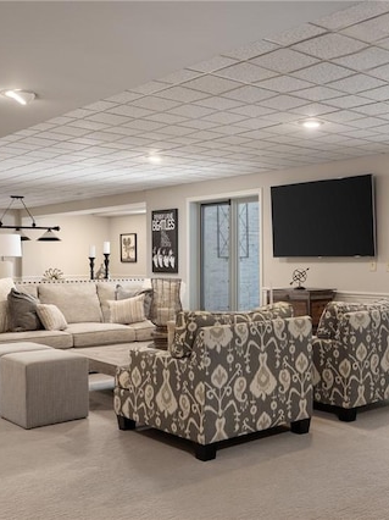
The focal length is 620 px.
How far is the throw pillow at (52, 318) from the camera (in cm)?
638.7
